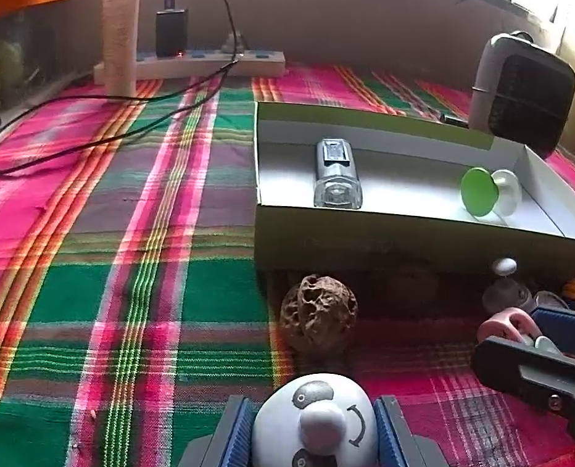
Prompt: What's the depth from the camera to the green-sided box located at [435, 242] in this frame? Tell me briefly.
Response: Looks like 6.6 inches.

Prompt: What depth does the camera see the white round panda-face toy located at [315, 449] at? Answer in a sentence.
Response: That's 3.6 inches.

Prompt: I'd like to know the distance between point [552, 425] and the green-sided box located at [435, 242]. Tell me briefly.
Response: Roughly 4.0 inches.

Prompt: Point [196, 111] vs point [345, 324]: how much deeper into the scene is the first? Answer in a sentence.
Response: Point [196, 111] is 8.4 inches farther back.

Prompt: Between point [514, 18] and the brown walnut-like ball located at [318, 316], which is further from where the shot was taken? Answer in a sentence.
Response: I think point [514, 18].

